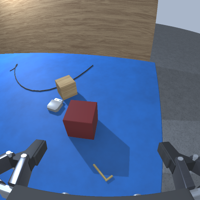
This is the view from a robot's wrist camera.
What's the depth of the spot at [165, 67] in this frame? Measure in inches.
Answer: Roughly 68.8 inches.
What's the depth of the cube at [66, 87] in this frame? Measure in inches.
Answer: Roughly 13.9 inches.
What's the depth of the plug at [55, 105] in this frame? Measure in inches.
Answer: Roughly 13.6 inches.
